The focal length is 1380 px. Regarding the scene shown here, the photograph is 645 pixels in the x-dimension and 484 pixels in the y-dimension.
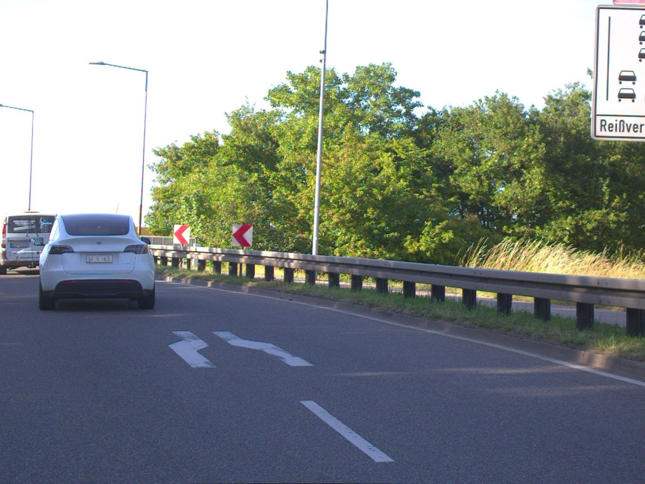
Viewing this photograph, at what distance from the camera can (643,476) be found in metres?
8.19

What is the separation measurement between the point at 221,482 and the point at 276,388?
15.0 ft

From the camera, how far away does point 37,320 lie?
68.9 feet

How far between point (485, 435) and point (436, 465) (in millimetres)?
1334

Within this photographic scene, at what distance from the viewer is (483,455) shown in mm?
9030

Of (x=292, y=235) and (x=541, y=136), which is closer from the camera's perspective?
(x=292, y=235)

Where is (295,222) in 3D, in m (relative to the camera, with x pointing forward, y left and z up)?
(57.36, 1.14, 0.80)

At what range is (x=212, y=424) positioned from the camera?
10404 mm

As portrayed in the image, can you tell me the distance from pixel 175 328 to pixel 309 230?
30176 mm

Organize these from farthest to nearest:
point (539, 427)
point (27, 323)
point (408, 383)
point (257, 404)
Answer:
point (27, 323) > point (408, 383) > point (257, 404) > point (539, 427)

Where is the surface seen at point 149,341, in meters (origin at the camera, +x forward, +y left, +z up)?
(17.25, 2.17, -1.24)

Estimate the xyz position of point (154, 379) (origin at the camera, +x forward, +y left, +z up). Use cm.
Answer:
(1322, 161, -131)

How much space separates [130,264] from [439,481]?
14605 millimetres

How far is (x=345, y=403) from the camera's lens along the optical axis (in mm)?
11582

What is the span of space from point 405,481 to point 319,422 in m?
2.22

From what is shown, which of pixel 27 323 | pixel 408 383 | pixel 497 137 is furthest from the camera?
pixel 497 137

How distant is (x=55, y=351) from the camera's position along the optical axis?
15933mm

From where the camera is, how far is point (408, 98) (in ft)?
205

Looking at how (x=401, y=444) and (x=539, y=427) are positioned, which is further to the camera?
(x=539, y=427)

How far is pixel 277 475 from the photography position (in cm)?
826

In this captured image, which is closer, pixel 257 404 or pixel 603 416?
pixel 603 416

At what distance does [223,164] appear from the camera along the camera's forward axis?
4976 centimetres

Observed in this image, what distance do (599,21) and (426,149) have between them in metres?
41.6
